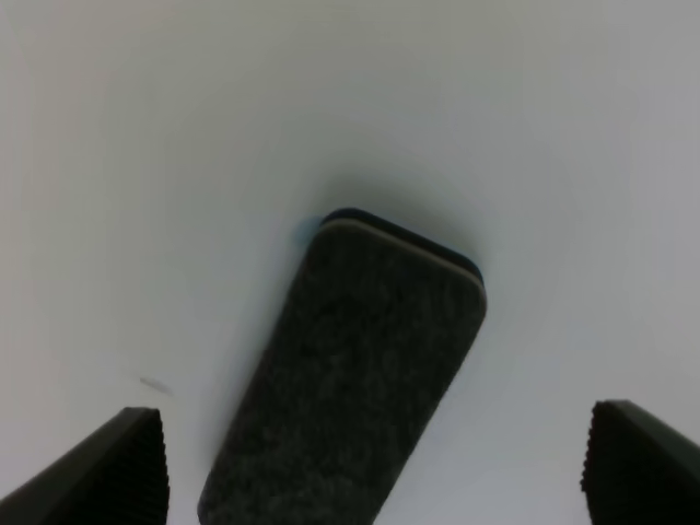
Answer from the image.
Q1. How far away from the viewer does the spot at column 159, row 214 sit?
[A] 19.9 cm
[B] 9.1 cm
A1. A

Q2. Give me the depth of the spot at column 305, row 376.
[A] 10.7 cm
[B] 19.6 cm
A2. B

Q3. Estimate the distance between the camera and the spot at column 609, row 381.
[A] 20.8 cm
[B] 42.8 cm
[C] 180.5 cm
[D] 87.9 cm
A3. A

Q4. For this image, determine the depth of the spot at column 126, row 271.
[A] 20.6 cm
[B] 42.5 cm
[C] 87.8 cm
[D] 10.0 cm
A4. A

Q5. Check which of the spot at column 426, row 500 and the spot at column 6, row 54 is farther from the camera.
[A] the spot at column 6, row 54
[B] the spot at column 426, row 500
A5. B

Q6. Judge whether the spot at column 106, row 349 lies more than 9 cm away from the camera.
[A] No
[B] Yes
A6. B

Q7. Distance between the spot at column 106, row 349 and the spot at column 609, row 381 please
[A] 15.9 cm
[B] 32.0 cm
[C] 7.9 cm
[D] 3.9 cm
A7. A

